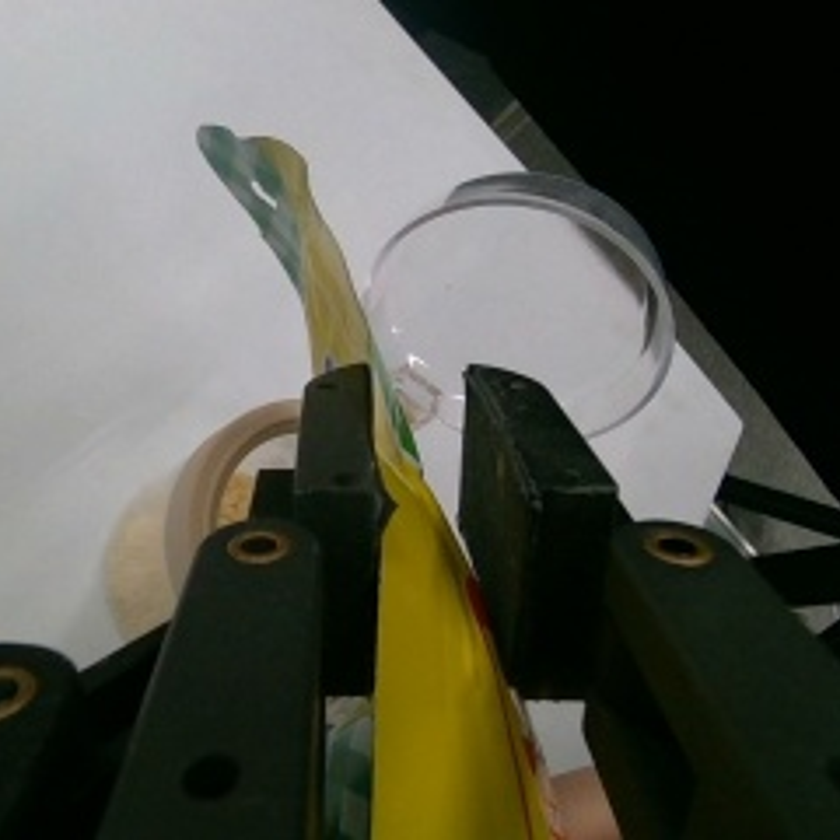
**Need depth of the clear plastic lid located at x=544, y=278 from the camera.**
approx. 19.4 cm

